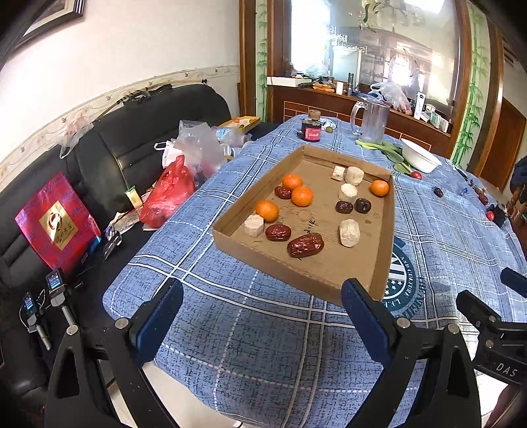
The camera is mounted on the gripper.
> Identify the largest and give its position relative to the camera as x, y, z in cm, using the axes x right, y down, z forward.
[5.0, 2.8, 23.3]
